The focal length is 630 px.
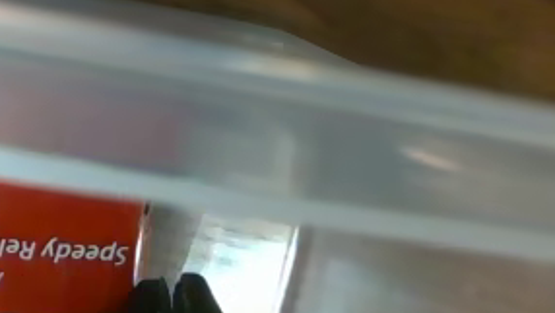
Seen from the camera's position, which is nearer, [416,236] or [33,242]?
[33,242]

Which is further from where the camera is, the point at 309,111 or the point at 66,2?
the point at 309,111

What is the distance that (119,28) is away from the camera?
12.2cm

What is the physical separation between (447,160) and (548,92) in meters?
0.025

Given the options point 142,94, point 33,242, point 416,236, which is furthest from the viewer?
point 416,236

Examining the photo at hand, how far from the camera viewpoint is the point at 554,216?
15.6 centimetres

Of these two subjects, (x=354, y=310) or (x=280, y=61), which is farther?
(x=354, y=310)

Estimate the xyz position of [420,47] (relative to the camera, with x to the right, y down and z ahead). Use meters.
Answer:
(0.028, -0.022, 0.133)

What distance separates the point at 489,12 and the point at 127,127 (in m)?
0.078

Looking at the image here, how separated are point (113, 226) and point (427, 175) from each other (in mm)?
71

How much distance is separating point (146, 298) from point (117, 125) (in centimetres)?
5.4

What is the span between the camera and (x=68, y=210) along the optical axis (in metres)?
0.107

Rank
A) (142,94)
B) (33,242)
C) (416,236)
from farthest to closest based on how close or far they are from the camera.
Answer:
(416,236), (142,94), (33,242)

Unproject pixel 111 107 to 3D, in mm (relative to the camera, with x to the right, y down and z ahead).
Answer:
(-35, -10, 127)

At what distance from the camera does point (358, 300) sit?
5.97 inches

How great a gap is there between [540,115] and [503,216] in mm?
24

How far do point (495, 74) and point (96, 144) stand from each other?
8.5 cm

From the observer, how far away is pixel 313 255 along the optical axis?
0.146 meters

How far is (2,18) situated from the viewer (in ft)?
0.381

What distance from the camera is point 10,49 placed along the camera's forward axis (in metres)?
0.119

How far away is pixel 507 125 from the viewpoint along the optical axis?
14.5 centimetres

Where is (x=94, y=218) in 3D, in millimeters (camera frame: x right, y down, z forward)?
(-32, 11, 109)

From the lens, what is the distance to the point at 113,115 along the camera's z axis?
12.8 centimetres
